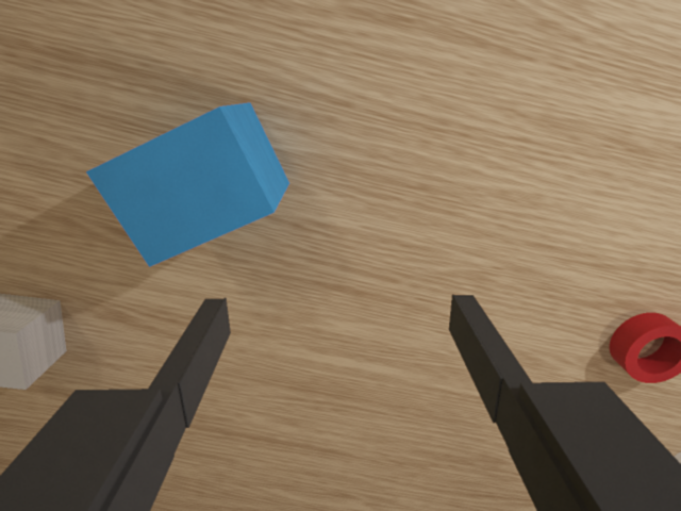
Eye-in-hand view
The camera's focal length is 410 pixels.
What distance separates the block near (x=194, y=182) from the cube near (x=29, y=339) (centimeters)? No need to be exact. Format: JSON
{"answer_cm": 18}
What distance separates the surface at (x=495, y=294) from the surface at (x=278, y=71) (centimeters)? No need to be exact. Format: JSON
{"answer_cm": 21}
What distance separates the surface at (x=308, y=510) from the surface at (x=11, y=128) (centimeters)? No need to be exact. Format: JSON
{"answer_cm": 38}
